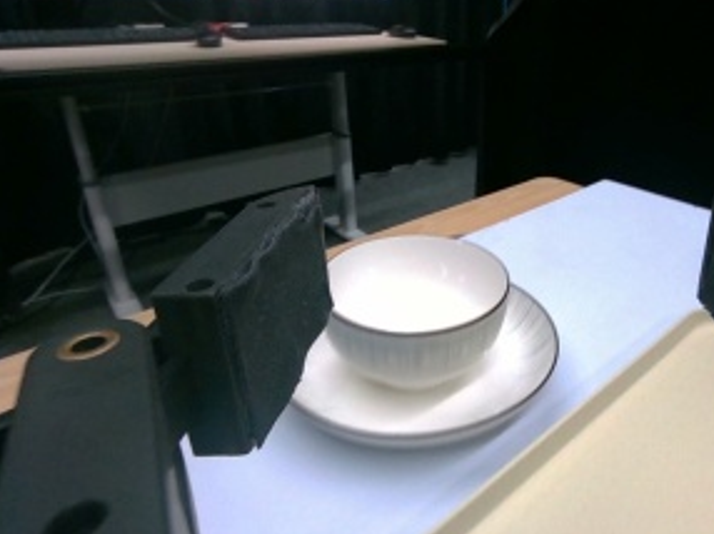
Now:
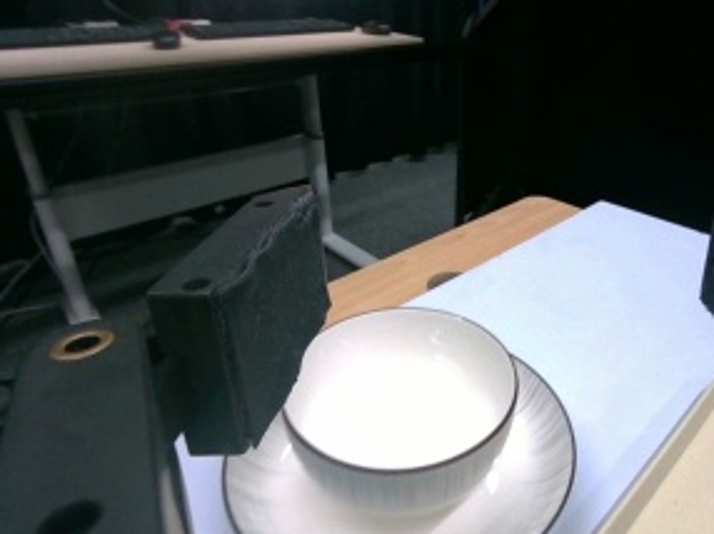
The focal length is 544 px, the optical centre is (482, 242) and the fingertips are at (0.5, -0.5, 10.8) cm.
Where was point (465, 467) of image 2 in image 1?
[462, 341]
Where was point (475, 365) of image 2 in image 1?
[476, 279]
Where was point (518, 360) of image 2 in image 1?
[515, 286]
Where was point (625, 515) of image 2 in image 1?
[596, 402]
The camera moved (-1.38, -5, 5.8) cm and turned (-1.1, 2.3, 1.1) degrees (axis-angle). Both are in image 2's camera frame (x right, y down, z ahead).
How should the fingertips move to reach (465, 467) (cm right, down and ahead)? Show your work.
In image 1: (462, 341)
Lens distortion: small
Without the rotation = (462, 341) rotated by (1.1, -2.3, -1.1) degrees = (442, 331)
Parallax in y = 331 - 467 = -136 px
Pixels from centre = 331 - 242 = 89 px
Depth = (focal length * move down - pixels from centre * move ahead) / parallax = (544 * (-5) - 89 * 5.8) / (-136) = (-2720 - 516.2) / (-136) = -3236.2 / (-136) = 23.8 cm
Right of the camera = (x - centre x) * depth / focal length = (465 - 482) * 23.8 / 544 = -0.7 cm
Down from the camera = (y - centre y) * depth / focal length = (467 - 242) * 23.8 / 544 = 9.8 cm
Offset = (right, down, depth) - fingertips = (-0.7, 9.8, 23.8) - (0.5, -0.5, 10.8) = (-1.2, 10.3, 13.0) cm
Would the fingertips close on that exact spot? no
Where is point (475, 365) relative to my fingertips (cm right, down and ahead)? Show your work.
In image 1: (476, 279)
Lens distortion: small
Without the rotation = (476, 279) rotated by (1.1, -2.3, -1.1) degrees = (455, 269)
Parallax in y = 269 - 365 = -96 px
Pixels from centre = 269 - 242 = 27 px
Depth = (focal length * move down - pixels from centre * move ahead) / parallax = (544 * (-5) - 27 * 5.8) / (-96) = (-2720 - 156.6) / (-96) = -2876.6 / (-96) = 30.0 cm
Right of the camera = (x - centre x) * depth / focal length = (475 - 482) * 30.0 / 544 = -0.4 cm
Down from the camera = (y - centre y) * depth / focal length = (365 - 242) * 30.0 / 544 = 6.8 cm
Offset = (right, down, depth) - fingertips = (-0.4, 6.8, 30.0) - (0.5, -0.5, 10.8) = (-0.9, 7.3, 19.2) cm
Would the fingertips close on that exact spot? no
